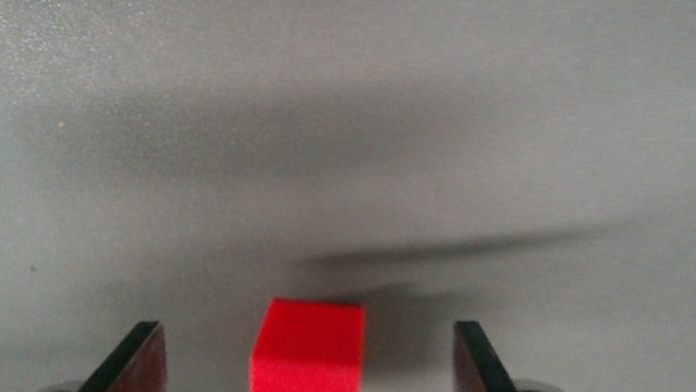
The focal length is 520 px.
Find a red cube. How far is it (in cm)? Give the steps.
Location: (309, 373)
Opposite edges: (250, 371), (361, 380)
Size in the image = sqrt((361 - 250)^2 + (380 - 371)^2) = 111 px
Physical size ≈ 3.3 cm
Depth = focal length * physical size / size in the image = 520 * 3.3 / 111 = 15.5 cm
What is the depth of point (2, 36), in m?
0.169
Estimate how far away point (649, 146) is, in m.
0.162
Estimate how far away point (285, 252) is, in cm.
18.1
